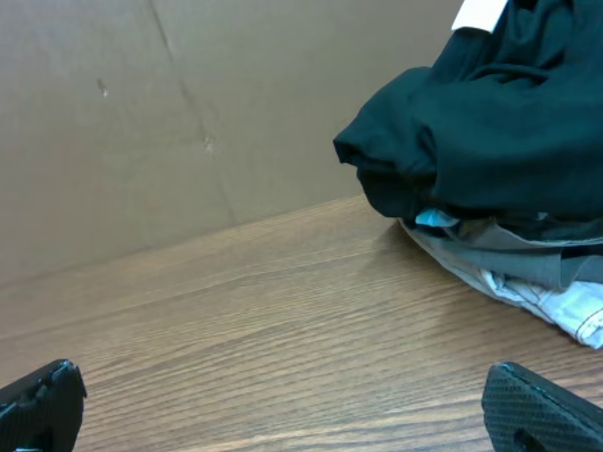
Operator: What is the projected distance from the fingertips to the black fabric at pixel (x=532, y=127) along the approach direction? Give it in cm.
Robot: 18.2 cm
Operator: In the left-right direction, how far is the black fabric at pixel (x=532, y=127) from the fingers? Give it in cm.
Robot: right by 14.6 cm
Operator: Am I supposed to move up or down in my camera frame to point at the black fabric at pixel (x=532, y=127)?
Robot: up
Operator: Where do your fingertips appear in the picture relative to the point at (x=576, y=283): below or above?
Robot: below
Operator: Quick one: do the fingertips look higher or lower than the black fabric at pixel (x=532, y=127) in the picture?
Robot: lower
